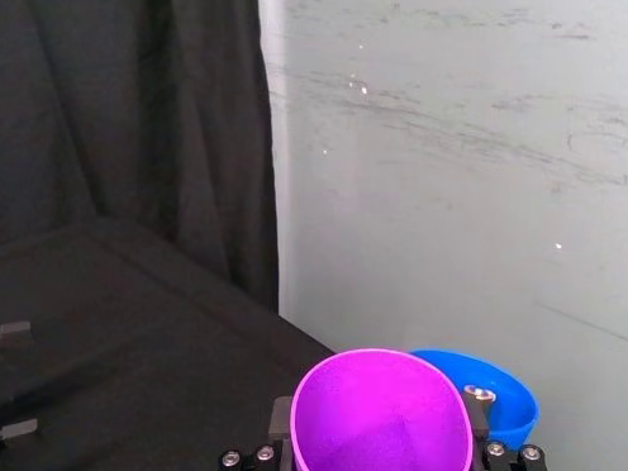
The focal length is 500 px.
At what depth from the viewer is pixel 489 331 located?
2.340 ft

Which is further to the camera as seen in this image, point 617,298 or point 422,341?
point 422,341

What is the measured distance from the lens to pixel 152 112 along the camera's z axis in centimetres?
78.3

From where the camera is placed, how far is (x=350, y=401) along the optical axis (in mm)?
166

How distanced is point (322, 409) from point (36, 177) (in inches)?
27.67

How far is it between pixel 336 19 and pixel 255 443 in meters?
0.587

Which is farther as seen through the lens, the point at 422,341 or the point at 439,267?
the point at 422,341

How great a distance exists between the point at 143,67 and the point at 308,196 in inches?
13.38

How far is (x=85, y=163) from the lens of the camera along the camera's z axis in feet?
2.487

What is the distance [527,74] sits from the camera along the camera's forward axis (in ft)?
1.805

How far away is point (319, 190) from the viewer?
88.4 cm

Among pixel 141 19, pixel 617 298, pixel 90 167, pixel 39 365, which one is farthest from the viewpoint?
pixel 90 167

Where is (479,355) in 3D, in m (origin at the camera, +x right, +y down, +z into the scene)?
(0.252, 0.182, 0.741)

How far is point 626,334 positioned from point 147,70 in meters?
0.736

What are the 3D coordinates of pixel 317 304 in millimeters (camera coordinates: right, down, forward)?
(7, 141, 1016)

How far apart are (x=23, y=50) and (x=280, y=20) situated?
365mm

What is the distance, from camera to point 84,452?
0.401m

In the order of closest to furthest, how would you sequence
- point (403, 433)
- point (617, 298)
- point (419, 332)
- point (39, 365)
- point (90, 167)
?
1. point (403, 433)
2. point (39, 365)
3. point (617, 298)
4. point (90, 167)
5. point (419, 332)

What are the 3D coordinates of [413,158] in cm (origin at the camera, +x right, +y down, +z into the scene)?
(14.2, -10.9, 70.8)

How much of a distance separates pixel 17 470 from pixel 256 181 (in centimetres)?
58.2

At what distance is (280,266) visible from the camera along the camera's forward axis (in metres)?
1.057

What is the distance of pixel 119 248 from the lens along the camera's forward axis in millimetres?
705

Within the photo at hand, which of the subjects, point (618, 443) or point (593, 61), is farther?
point (618, 443)
